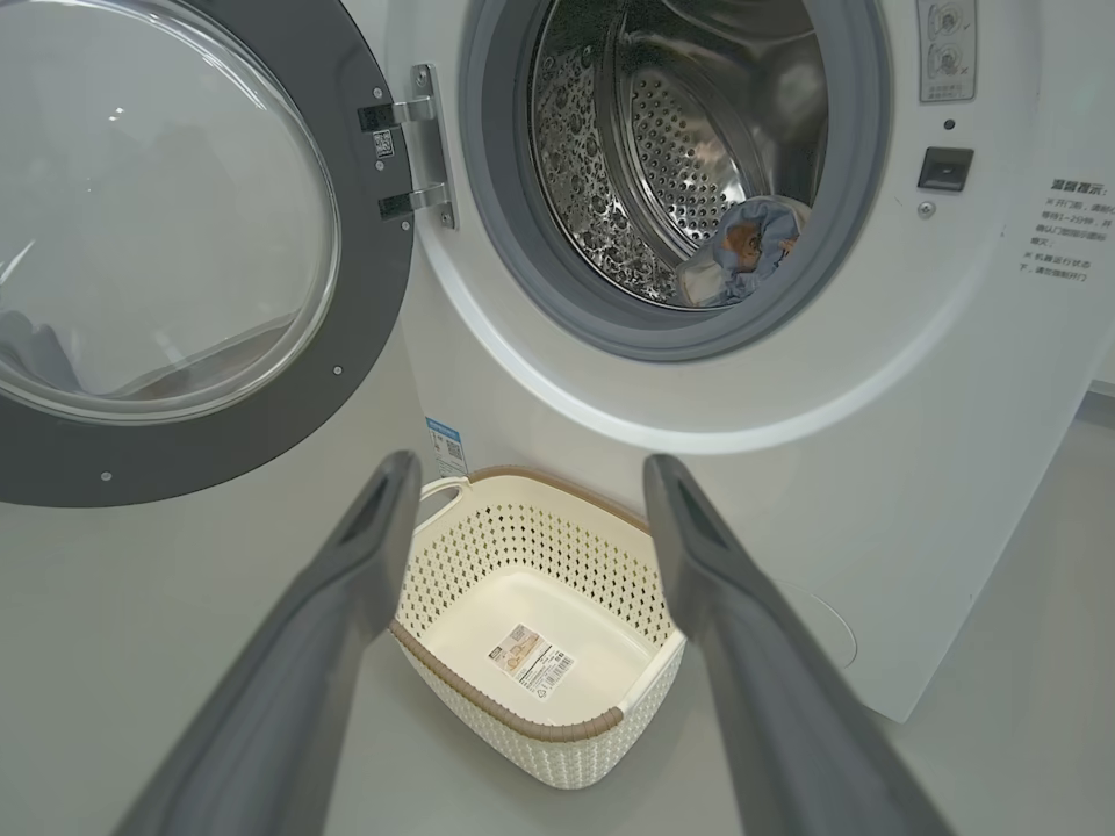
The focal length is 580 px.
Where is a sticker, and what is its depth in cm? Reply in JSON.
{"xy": [527, 657], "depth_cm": 59.2}
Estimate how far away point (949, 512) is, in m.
0.373
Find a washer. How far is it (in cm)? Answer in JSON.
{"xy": [105, 247], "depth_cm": 36.9}
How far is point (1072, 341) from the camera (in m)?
0.289
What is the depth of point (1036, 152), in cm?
26.3
